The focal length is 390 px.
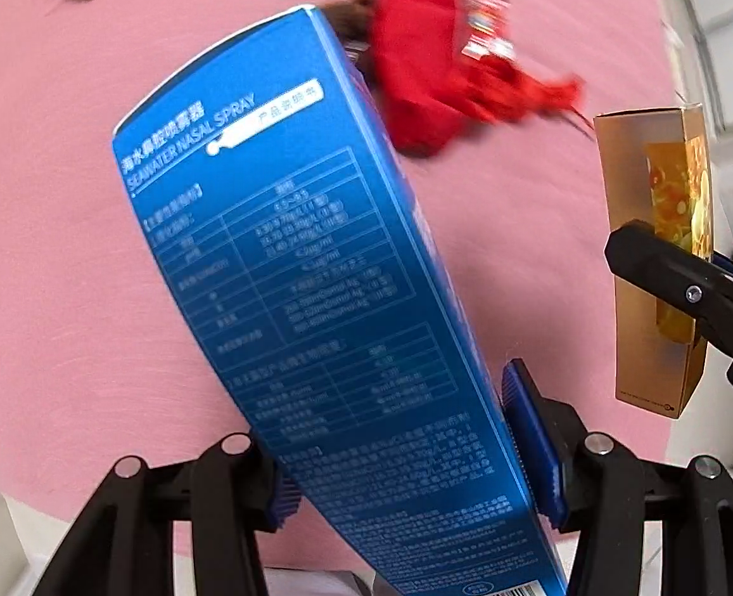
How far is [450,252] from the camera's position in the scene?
11.49 inches

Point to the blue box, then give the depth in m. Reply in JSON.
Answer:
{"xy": [315, 293], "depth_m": 0.064}

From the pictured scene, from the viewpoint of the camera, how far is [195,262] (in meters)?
0.065

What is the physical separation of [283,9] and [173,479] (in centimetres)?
33.6

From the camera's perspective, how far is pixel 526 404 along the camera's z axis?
0.092 m

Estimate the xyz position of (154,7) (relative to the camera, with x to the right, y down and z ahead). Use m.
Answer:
(-0.198, -0.244, 0.233)

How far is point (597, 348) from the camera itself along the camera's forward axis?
326mm

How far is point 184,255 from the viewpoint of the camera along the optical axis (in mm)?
65

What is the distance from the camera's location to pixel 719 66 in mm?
850

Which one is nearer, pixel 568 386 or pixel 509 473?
pixel 509 473

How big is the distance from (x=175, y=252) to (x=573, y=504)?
0.296 feet

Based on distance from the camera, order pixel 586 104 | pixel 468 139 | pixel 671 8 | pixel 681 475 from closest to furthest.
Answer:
pixel 681 475
pixel 468 139
pixel 586 104
pixel 671 8

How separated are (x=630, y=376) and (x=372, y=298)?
12.4 centimetres

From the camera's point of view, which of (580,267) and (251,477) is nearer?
(251,477)

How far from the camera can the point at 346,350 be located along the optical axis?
6.7cm

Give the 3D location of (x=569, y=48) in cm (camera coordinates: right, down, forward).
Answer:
(21.3, -27.0, 31.5)

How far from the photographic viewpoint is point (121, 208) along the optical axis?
242mm

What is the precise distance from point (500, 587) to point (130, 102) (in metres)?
0.359
